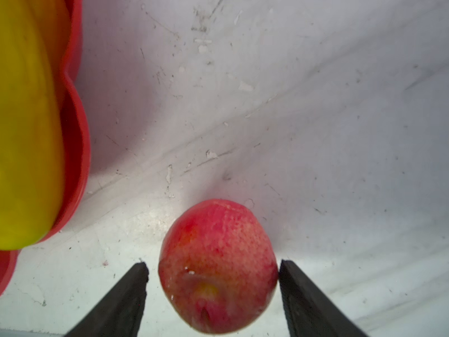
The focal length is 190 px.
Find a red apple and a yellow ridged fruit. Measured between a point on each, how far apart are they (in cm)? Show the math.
Red apple: at (217, 262), depth ≈ 8.0 cm
Yellow ridged fruit: at (4, 144), depth ≈ 6.9 cm
Offset across the image ≈ 9.0 cm
Depth offset = 8.0 − 6.9 = 1.1 cm
Total distance = √(offset across the image² + depth offset²) = √(9.0² + 1.1²) = 9.1 cm
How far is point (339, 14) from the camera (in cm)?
11.0
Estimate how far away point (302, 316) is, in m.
0.074
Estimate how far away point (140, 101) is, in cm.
12.9
